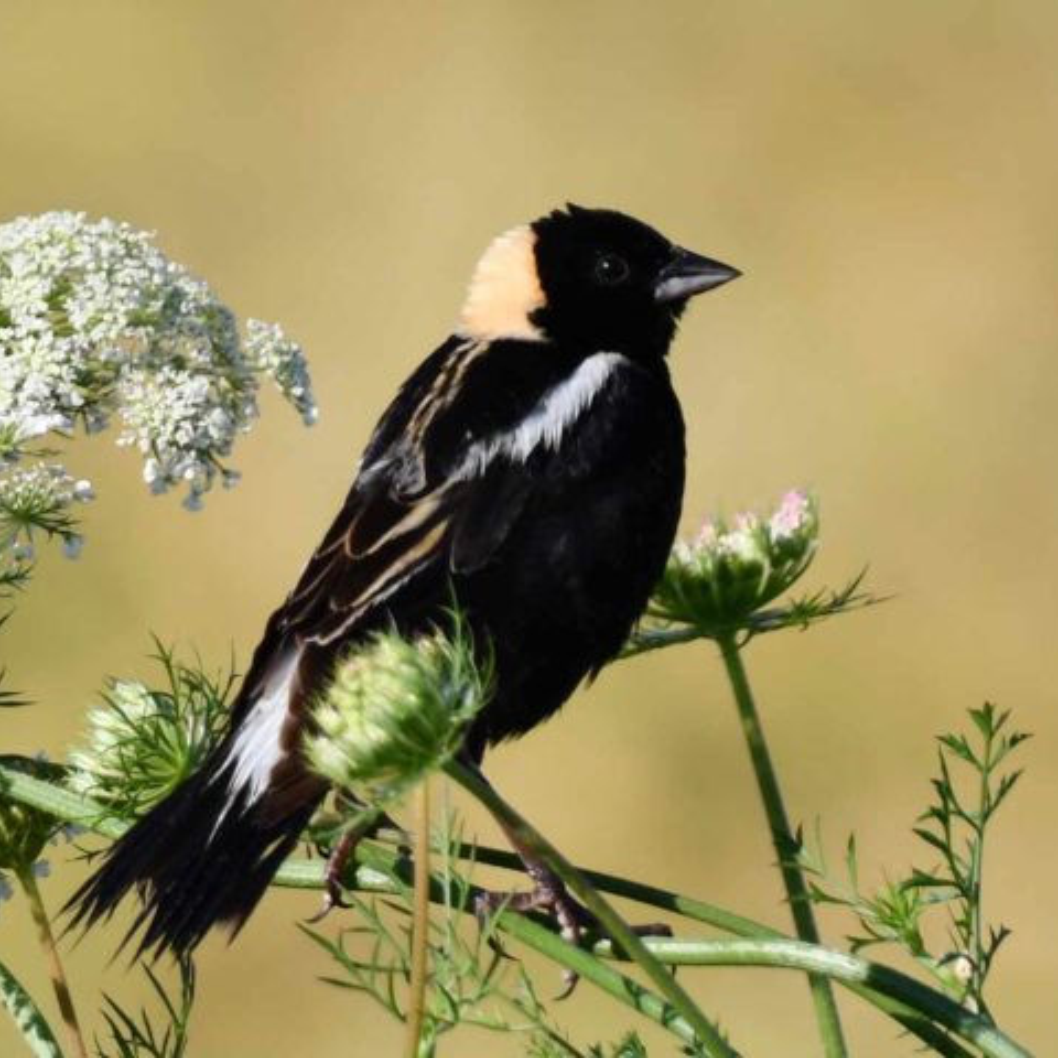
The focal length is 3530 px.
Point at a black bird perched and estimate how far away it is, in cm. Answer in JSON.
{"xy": [468, 530], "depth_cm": 64.7}
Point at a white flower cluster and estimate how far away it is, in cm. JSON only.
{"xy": [31, 360], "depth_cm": 57.8}
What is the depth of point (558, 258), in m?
0.771
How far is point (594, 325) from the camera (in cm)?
76.0
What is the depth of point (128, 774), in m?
0.575
